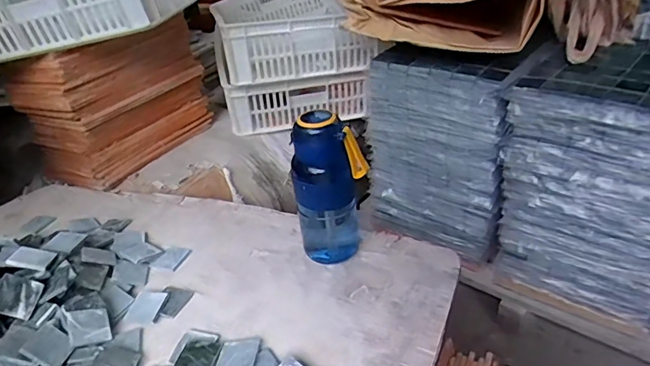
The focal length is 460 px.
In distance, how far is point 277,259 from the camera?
0.70m

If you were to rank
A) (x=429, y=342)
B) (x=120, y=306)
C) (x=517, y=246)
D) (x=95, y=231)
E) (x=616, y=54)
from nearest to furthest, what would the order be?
(x=429, y=342)
(x=120, y=306)
(x=95, y=231)
(x=616, y=54)
(x=517, y=246)

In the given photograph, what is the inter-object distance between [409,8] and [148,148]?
0.65 meters

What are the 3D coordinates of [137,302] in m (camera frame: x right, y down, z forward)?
(-0.263, 0.167, 0.648)

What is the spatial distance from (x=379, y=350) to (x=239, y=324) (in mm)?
186

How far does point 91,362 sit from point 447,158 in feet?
2.70

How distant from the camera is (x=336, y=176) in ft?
1.98

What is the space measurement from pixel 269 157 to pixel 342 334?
640 millimetres

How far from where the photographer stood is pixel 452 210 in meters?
1.15

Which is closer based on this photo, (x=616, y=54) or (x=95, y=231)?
(x=95, y=231)

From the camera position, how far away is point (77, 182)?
3.243 ft

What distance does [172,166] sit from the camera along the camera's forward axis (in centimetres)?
101.4

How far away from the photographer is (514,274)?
1.10m

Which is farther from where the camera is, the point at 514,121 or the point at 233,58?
the point at 233,58

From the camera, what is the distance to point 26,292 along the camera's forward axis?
0.59 m

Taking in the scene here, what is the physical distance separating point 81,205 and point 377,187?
2.320 feet

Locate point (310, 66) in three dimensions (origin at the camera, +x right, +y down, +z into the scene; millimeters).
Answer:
(-35, -275, 1095)

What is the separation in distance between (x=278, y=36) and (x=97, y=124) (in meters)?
0.42

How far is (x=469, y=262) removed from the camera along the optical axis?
46.28 inches

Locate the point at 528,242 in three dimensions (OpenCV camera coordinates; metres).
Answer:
(0.459, 0.134, 1.034)

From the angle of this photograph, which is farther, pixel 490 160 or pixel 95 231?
pixel 490 160

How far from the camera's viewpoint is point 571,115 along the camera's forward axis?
2.708 feet

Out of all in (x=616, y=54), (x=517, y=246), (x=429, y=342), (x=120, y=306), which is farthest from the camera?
(x=517, y=246)
